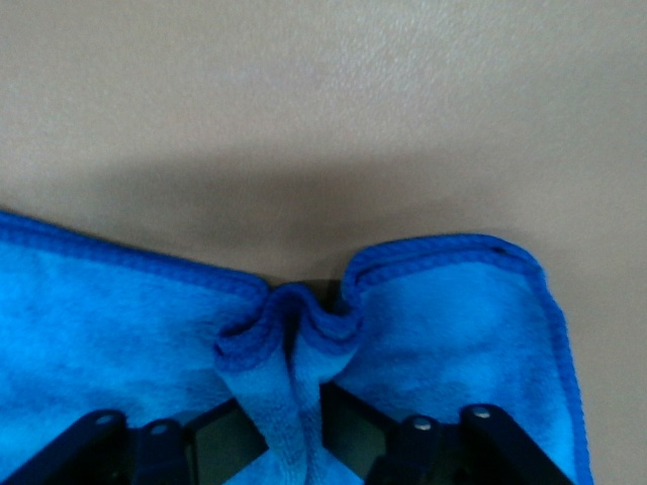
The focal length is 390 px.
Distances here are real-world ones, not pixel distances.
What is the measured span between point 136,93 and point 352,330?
9.7cm

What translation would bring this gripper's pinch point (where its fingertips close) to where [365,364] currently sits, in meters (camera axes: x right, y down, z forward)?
(0.024, -0.019, -0.033)

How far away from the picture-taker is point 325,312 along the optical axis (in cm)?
12.2

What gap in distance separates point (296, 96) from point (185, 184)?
0.045 meters

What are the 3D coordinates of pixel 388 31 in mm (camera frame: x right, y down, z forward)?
(18, -61, 111)

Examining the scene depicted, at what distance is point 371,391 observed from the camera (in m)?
0.132

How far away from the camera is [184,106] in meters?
0.118

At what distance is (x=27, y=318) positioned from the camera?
0.126 m

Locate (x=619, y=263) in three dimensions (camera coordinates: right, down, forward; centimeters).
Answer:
(9.8, 0.6, 12.9)

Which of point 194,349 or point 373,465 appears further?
point 194,349

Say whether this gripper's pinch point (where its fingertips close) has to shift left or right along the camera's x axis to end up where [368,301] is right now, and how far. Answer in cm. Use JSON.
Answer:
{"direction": "right", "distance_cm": 2.5}

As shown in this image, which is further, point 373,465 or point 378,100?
point 378,100

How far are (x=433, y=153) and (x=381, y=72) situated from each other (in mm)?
29

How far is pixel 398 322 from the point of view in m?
0.129

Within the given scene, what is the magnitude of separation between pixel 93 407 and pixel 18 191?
0.077 meters

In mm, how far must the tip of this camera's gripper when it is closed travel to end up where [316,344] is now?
54

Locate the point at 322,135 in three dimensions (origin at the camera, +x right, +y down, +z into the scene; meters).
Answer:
(-0.001, -0.033, 0.120)

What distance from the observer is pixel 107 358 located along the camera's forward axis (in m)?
0.130

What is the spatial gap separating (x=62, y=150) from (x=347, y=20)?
0.317 feet

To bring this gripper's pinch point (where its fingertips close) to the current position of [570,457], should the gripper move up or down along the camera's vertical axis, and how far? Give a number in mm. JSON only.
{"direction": "down", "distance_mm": 18}

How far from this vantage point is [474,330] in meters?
0.131

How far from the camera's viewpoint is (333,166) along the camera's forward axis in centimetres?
12.2

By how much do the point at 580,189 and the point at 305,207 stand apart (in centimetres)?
8.7

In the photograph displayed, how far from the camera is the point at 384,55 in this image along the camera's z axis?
0.369 ft
